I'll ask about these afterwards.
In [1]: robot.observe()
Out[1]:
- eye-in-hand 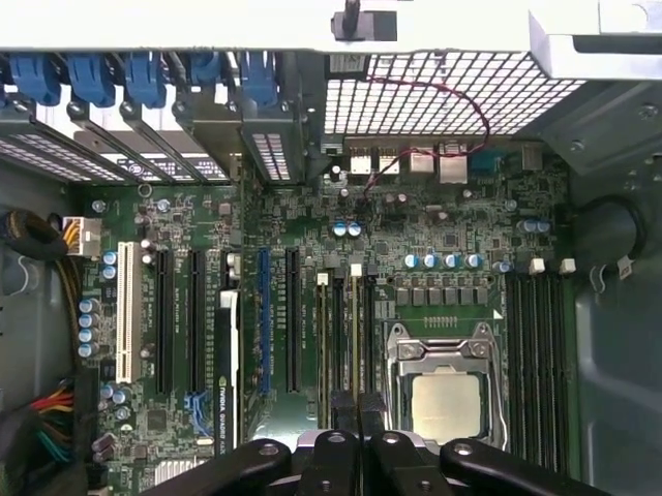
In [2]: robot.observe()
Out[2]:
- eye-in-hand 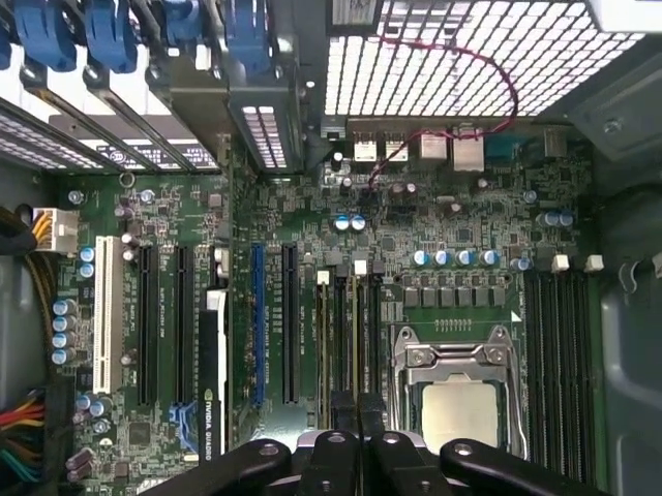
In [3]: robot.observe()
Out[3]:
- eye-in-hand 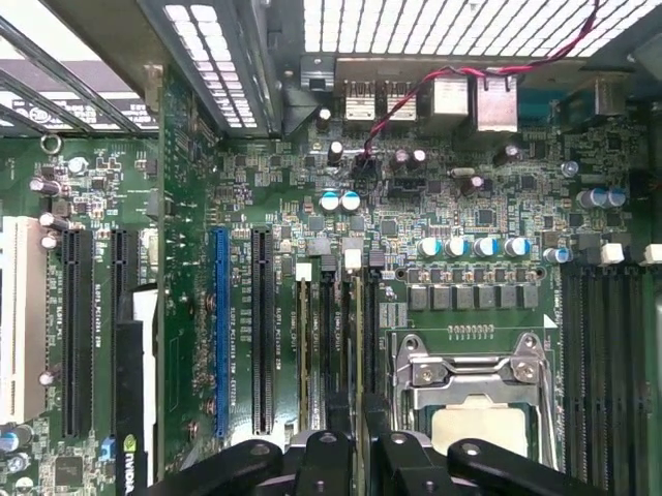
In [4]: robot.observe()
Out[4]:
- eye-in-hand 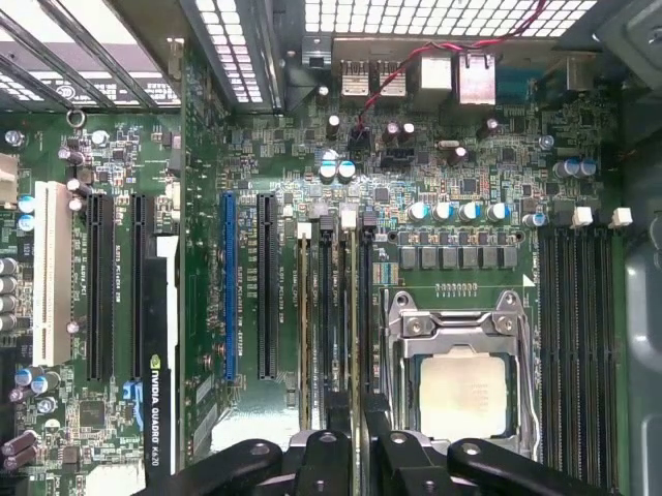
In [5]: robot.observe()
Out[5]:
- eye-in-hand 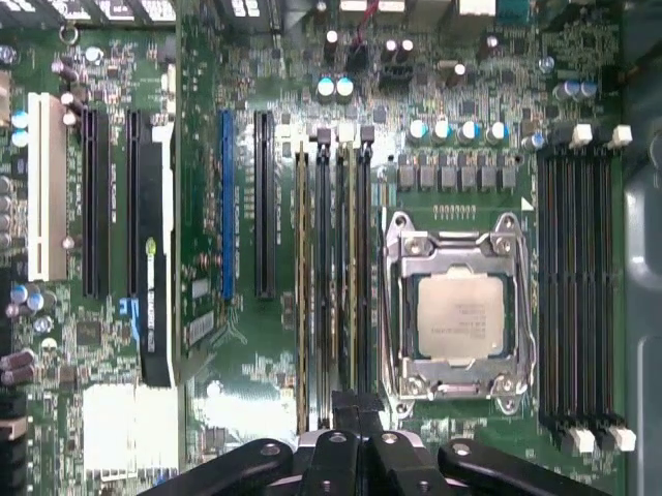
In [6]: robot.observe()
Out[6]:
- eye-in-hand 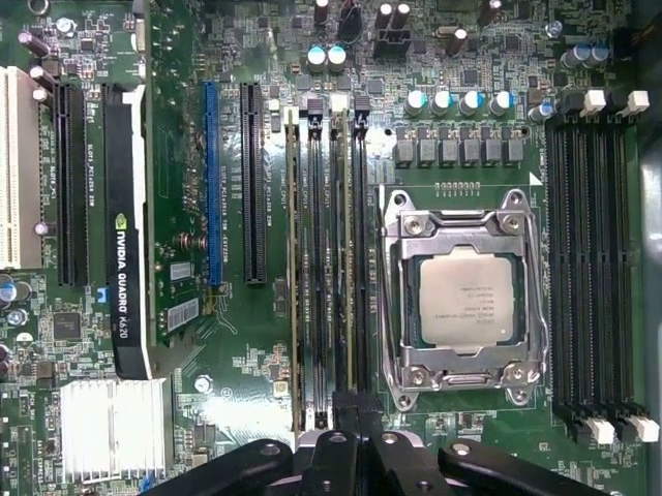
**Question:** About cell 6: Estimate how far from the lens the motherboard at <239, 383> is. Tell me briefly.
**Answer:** Close to 0.189 m.

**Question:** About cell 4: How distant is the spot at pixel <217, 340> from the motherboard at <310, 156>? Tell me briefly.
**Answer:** Around 0.101 m, point to point.

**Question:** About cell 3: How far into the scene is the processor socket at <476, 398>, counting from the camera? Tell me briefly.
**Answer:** I'd estimate 0.184 m.

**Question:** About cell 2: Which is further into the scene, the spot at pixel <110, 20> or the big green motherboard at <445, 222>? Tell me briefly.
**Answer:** The big green motherboard at <445, 222> lies farther out.

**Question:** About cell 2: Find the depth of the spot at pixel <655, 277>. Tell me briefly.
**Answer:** 0.210 m from the camera.

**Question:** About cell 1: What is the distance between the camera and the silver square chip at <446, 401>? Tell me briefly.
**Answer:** Close to 0.257 m.

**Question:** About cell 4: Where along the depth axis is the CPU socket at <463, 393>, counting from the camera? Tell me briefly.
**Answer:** 0.201 m, roughly.

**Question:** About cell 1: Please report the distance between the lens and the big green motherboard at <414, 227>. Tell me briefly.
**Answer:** It's about 0.271 m away.

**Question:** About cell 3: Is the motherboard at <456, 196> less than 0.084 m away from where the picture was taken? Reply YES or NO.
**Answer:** NO

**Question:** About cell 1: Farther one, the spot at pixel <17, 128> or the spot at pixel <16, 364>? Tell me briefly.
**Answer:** The spot at pixel <16, 364> lies farther out.

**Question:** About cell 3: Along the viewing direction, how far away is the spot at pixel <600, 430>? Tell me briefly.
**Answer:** 0.189 m from the camera.

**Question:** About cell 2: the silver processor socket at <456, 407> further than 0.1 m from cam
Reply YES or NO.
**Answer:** YES

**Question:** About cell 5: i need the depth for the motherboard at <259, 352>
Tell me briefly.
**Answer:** Maybe 0.204 m.

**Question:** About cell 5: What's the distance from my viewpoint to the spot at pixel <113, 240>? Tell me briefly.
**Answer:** About 0.200 m from the camera.

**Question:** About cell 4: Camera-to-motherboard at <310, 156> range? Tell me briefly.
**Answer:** Roughly 0.209 m from the viewpoint.

